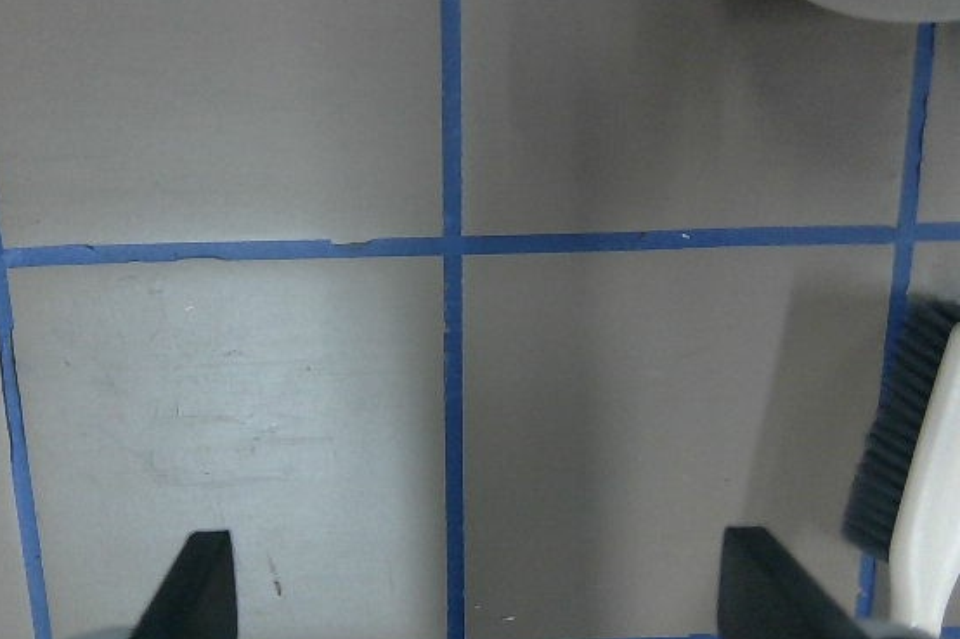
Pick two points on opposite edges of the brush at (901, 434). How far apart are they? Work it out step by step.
Actual span ≈ 15.5 cm
Opposite edges: (901, 328), (901, 622)
Apparent span = 622 − 328 = 294 px
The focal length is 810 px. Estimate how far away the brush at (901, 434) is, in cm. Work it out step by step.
Distance from the camera = focal length × actual span ÷ apparent span = 810 × 15.5 ÷ 294 = 42.7 cm
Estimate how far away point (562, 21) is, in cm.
40.3
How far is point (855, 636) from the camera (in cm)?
10.8
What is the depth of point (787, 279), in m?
0.432
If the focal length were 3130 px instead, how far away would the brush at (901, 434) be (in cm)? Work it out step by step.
Distance from the camera = focal length × actual span ÷ apparent span = 3130 × 15.5 ÷ 294 = 165.0 cm
